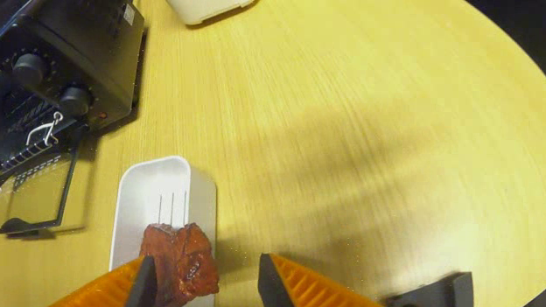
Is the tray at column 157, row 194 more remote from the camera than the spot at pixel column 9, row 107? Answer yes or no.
no

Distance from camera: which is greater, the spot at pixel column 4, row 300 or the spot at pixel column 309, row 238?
the spot at pixel column 4, row 300

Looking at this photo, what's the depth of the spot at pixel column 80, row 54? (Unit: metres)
roughly 0.222 m

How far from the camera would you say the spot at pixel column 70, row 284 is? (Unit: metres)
roughly 0.224 m

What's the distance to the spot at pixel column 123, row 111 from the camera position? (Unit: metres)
roughly 0.288 m

